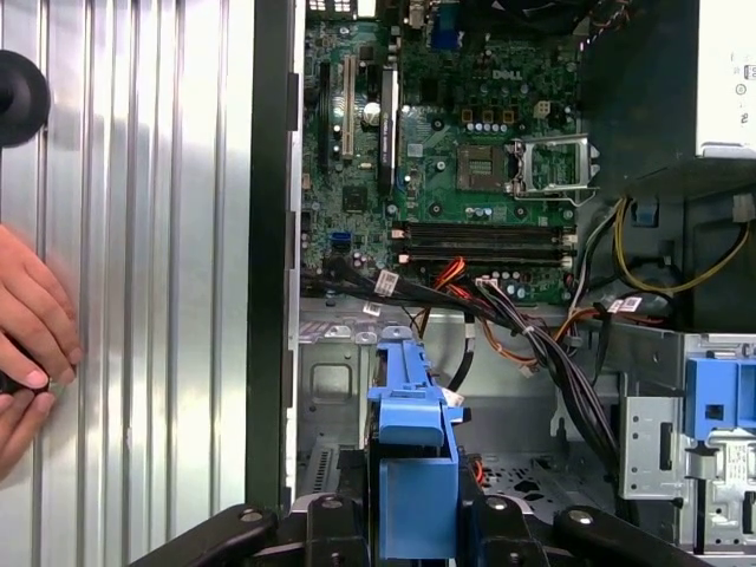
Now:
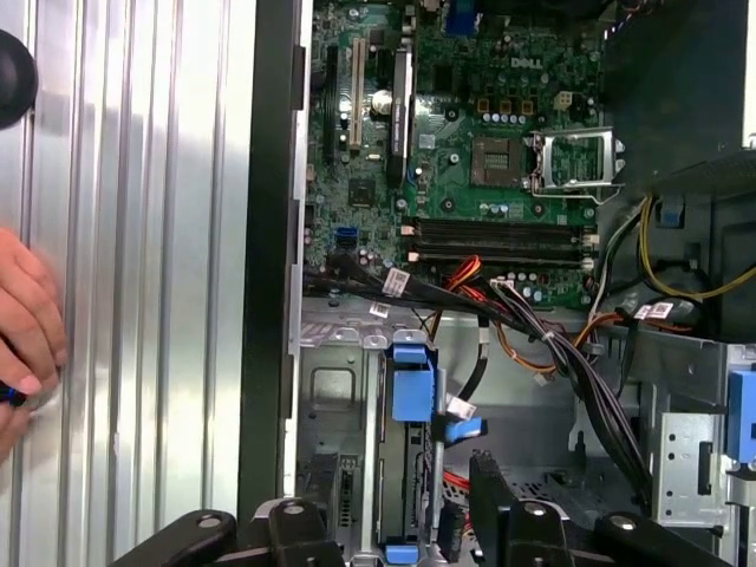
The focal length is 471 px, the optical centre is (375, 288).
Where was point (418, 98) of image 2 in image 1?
[406, 110]
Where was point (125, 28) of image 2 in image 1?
[131, 49]
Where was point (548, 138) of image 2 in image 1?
[529, 145]
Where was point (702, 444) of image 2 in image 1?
[663, 425]
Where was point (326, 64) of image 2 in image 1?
[319, 79]
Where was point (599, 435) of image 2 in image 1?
[575, 421]
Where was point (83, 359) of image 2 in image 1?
[97, 359]
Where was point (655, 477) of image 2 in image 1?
[621, 456]
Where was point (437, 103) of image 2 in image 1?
[424, 114]
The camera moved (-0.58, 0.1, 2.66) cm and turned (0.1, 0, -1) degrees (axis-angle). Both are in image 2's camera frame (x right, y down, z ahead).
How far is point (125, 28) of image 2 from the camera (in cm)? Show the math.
Same point in image 1: (131, 49)
Lens distortion: small
Corrected for the turn = (131, 49) rotated by (-0.1, 0, 1) degrees = (135, 46)
Parallax in y = 46 − 28 = 18 px
Pixels from centre = 46 − 288 = -242 px
Depth = (focal length × move down − pixels from centre × move ahead) / parallax = (471 × 0.1 − (-242) × 2.66) / 18 = (47.1 − (-643.72)) / 18 = 690.82 / 18 = 38.4 cm
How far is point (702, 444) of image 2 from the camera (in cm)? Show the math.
Same point in image 1: (663, 425)
Lens distortion: small
Corrected for the turn = (663, 425) rotated by (-0.1, 0, 1) degrees = (661, 431)
Parallax in x = 661 − 702 = -41 px
Pixels from centre = 661 − 375 = 286 px
Depth = (focal length × move right − pixels from centre × move ahead) / parallax = (471 × (-0.58) − 286 × 2.66) / (-41) = (-273.18 − 760.76) / (-41) = -1033.94 / (-41) = 25.2 cm
